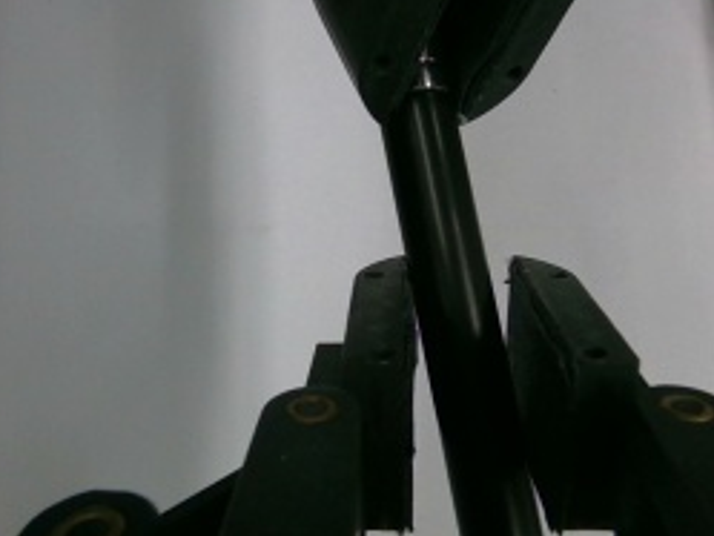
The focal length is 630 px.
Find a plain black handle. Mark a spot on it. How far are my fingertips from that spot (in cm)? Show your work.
Where the fingertips would meet: pixel (455, 308), depth ≈ 11.2 cm
Plain black handle: pixel (437, 187), depth ≈ 9.1 cm
Ahead = object depth - fingertip depth = 9.1 - 11.2 = -2.1 cm
Right of the fingertips ≈ -0.4 cm
Down from the fingertips ≈ -1.9 cm
Straight-line distance = √(ahead² + right² + down²) = √((-2.1)² + (-0.4)² + (-1.9)²) = 2.9 cm
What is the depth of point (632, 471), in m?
0.06
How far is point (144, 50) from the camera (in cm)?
16.9
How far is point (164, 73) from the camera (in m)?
0.17
